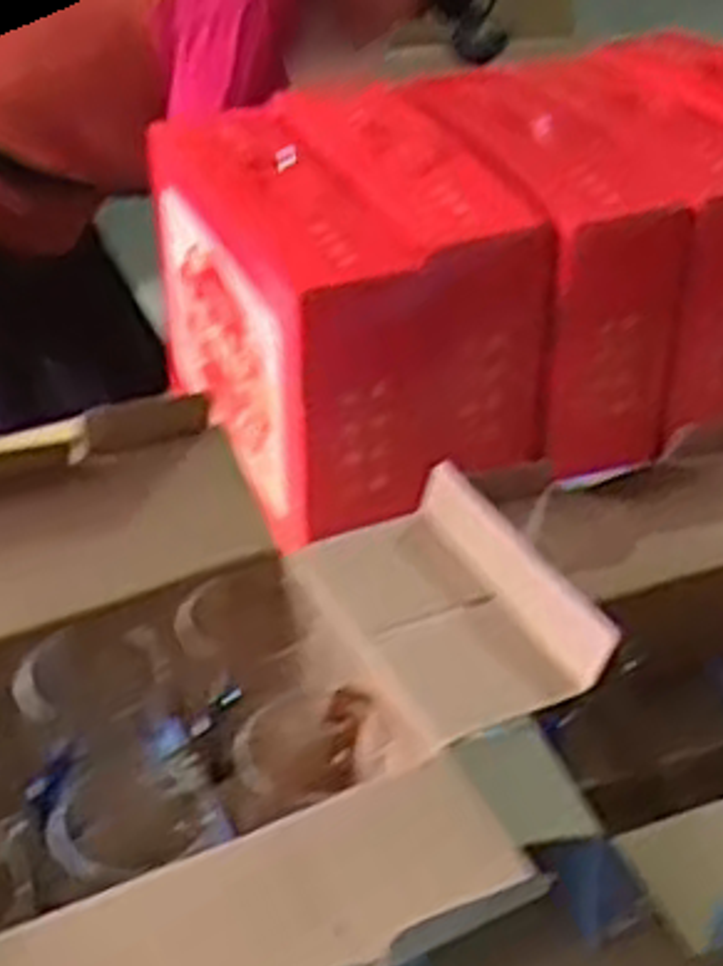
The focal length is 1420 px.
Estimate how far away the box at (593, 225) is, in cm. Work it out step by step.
Endpoints: (491, 69), (647, 461)
Real size ≈ 40.6 cm
Apparent size = √((647 - 491)² + (461 - 69)²) = 422 px
Distance from the camera = focal length · real size / apparent size = 1420 · 40.6 / 422 = 136.6 cm
